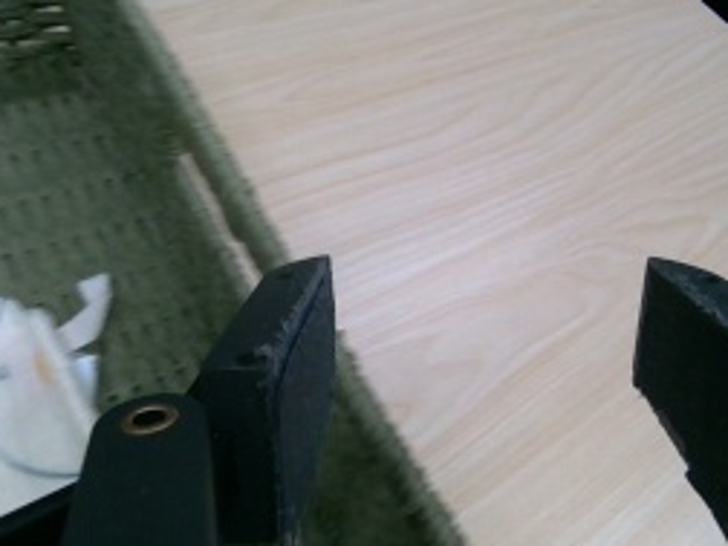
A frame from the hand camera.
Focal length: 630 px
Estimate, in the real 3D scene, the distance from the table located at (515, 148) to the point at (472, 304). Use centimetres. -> about 12.2 centimetres
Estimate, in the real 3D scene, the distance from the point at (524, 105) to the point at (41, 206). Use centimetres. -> about 28.3 centimetres
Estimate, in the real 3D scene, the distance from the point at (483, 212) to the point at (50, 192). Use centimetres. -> about 21.1 centimetres
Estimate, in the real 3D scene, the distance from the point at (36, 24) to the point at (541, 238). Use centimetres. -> about 27.8 centimetres
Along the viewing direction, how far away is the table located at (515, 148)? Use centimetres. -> about 37.7 centimetres
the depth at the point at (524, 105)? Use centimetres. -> about 40.2 centimetres
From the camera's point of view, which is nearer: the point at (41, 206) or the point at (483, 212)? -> the point at (41, 206)
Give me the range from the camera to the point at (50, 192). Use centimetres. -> about 29.2 centimetres
